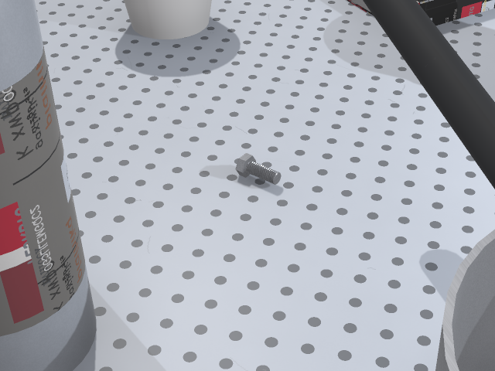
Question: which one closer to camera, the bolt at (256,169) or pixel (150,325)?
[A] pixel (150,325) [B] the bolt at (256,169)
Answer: A

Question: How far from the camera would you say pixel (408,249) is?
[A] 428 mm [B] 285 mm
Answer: A

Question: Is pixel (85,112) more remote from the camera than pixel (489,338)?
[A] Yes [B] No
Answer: A

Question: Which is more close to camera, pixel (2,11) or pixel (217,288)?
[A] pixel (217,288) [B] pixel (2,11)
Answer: B

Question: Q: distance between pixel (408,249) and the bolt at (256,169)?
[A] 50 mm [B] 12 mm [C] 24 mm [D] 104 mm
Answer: D

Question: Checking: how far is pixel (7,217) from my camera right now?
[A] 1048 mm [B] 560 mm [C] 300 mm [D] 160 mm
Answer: C

